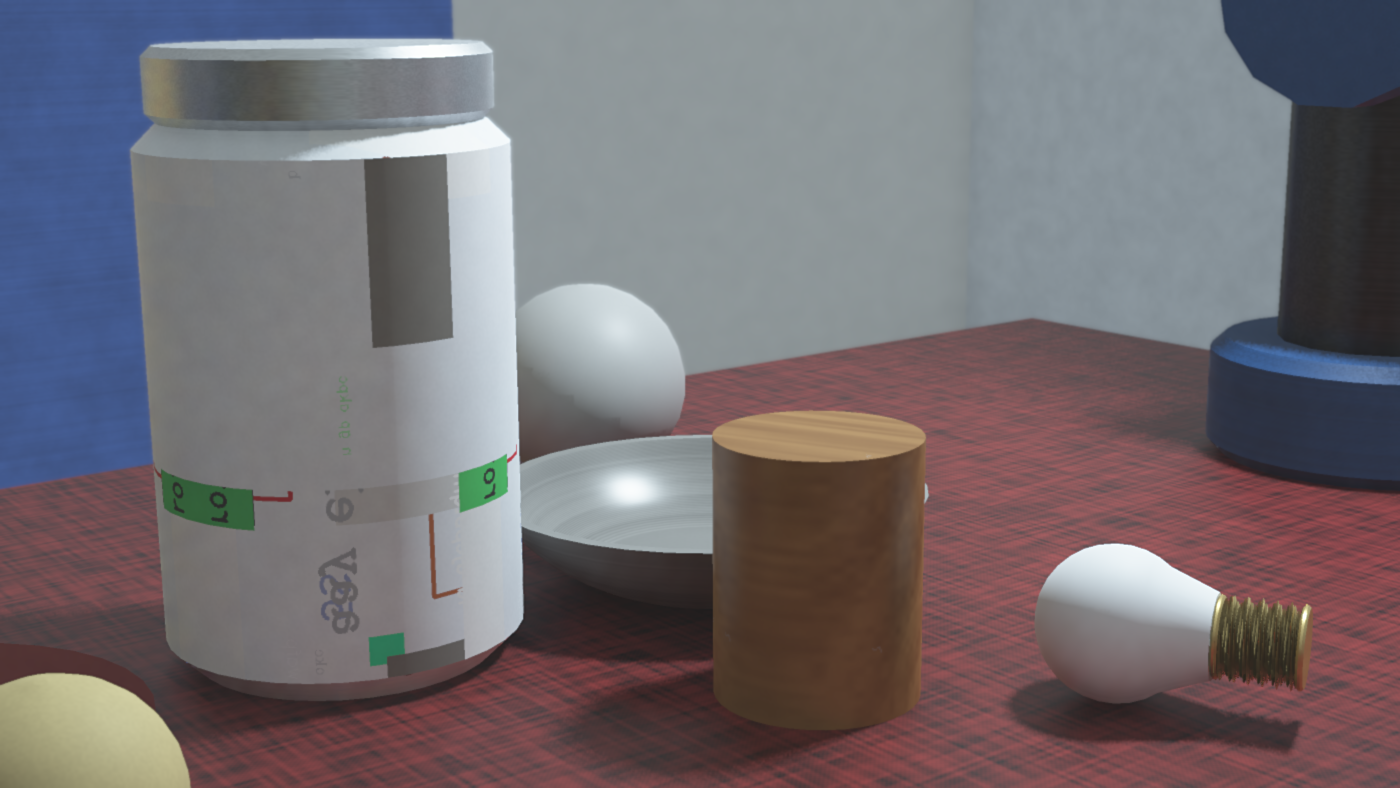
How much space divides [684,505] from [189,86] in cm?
18.2

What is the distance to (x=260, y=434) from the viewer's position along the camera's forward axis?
0.346m

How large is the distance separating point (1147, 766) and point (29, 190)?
72.01 inches

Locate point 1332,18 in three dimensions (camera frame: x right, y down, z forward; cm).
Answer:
(17.2, -10.2, 49.6)

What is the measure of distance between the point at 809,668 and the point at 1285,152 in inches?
144.05

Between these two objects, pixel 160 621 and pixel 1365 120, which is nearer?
pixel 160 621

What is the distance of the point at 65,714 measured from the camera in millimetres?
260

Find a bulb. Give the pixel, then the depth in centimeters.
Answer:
(1159, 629), 34.4 centimeters

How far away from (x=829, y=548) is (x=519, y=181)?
11.799 ft

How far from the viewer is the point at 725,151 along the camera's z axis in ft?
13.640

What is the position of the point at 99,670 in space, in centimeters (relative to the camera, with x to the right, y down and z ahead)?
(-12.2, 5.6, 37.0)

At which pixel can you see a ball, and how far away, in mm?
[593, 370], 492 mm

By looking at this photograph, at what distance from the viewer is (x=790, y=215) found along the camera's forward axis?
168.94 inches

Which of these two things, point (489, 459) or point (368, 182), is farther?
point (489, 459)

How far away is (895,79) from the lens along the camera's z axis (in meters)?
4.392

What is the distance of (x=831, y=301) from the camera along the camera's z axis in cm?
440.5

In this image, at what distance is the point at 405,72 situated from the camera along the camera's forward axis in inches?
13.44

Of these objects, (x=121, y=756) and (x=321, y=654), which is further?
(x=321, y=654)

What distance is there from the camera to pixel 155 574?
17.46 inches
